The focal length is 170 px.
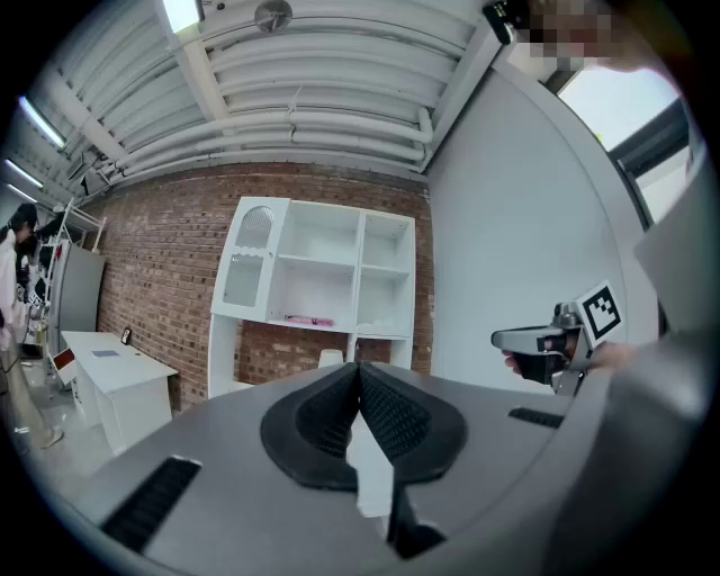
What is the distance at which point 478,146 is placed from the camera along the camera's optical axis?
0.753 metres

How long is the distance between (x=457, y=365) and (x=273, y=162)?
2065 mm

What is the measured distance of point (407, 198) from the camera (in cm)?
132.2

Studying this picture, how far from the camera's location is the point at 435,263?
1224 millimetres

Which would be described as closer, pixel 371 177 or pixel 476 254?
pixel 476 254

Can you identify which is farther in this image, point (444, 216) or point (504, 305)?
point (444, 216)

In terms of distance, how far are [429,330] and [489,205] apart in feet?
2.882

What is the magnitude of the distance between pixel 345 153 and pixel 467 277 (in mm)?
1245

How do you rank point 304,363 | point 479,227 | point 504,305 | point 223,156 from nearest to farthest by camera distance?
1. point 504,305
2. point 479,227
3. point 304,363
4. point 223,156

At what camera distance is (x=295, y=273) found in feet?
3.293

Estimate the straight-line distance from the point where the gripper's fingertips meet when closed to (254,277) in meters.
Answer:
0.803

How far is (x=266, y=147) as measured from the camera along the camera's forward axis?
3.480ft

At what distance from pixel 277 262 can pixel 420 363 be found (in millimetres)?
1100

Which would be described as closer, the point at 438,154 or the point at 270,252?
the point at 270,252

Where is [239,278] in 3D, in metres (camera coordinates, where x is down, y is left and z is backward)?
(-0.025, 0.574, -0.723)

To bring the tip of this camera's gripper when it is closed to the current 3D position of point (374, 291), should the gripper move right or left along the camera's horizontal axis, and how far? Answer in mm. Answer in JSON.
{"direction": "right", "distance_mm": 92}

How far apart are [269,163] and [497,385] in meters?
2.169

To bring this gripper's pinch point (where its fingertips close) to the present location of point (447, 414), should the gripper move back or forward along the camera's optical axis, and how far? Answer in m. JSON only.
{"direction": "back", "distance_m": 0.060}

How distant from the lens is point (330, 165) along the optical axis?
1278 millimetres

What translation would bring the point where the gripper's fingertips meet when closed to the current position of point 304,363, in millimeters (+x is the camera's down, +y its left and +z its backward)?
(452, 345, -871)

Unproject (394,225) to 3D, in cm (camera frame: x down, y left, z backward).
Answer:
(-34.8, -21.7, -97.5)

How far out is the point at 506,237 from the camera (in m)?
0.636

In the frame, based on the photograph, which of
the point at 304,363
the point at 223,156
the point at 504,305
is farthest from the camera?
the point at 223,156

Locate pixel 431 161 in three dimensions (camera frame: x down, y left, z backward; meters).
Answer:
(-1.158, -0.694, -1.330)

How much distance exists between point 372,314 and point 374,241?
485 mm

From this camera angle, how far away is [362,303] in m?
1.031

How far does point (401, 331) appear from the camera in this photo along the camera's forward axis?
81.1 cm
